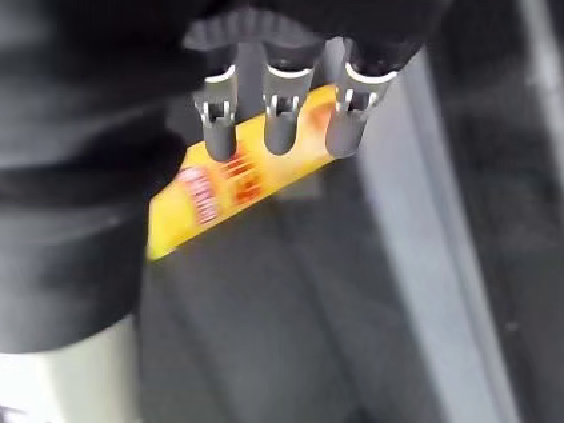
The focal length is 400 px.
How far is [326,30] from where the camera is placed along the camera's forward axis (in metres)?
0.078

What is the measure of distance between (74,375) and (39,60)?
50 millimetres

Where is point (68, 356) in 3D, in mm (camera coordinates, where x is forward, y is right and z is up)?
(61, -35, -24)

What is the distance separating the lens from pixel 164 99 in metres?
0.053

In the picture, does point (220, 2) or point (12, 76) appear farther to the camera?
point (220, 2)

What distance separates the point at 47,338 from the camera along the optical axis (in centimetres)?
5.8

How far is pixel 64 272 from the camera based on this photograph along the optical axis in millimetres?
54

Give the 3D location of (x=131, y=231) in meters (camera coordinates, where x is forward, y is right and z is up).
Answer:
(0.059, -0.023, -0.003)

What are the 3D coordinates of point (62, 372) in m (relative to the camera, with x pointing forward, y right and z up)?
(0.061, -0.037, -0.027)

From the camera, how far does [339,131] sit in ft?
0.589

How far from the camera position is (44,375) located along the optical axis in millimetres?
60

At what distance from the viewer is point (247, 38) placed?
0.074m

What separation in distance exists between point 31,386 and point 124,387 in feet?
0.055

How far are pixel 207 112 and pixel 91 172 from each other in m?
0.120

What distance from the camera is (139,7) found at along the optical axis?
4.6 cm

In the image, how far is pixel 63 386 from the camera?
0.062m

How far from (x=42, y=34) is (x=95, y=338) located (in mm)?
47

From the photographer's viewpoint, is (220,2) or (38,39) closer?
(38,39)

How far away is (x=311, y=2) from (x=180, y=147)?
0.105ft
